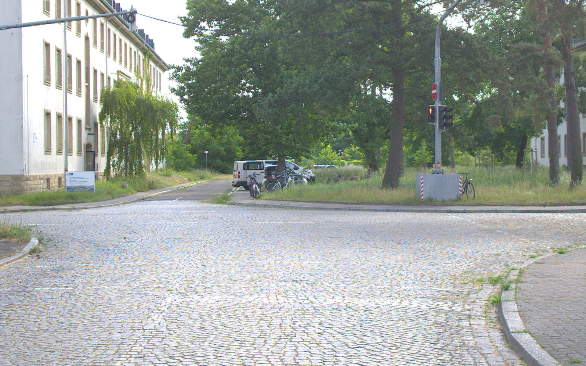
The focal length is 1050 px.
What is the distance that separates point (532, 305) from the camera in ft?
35.9

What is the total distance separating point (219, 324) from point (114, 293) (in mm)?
3034

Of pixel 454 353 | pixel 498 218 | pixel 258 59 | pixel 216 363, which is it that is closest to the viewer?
pixel 216 363

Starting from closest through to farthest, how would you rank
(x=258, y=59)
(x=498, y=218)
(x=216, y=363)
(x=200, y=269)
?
(x=216, y=363) < (x=200, y=269) < (x=498, y=218) < (x=258, y=59)

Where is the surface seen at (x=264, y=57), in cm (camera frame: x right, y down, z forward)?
(-137, -631, 5449)

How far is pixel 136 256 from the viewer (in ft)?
56.5

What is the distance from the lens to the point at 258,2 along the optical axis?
56.9m

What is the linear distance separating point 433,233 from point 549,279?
9154mm

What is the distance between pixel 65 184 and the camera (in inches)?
2150

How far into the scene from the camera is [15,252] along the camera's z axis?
17.8 metres

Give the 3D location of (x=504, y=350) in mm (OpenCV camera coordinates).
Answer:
(1815, 1448, 8889)

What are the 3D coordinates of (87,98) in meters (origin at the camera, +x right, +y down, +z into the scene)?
(-11.90, -4.73, 61.15)

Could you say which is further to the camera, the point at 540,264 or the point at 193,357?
the point at 540,264

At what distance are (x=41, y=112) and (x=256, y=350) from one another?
42.8 metres

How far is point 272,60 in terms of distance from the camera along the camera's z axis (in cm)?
5647

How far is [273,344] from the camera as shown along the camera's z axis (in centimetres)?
885

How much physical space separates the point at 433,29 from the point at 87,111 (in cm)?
2754

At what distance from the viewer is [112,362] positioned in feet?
26.1

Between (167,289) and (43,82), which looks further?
(43,82)

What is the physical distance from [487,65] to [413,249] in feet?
71.6

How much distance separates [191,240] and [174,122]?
46.2m

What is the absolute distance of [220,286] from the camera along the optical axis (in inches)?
506

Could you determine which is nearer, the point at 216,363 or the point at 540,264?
the point at 216,363
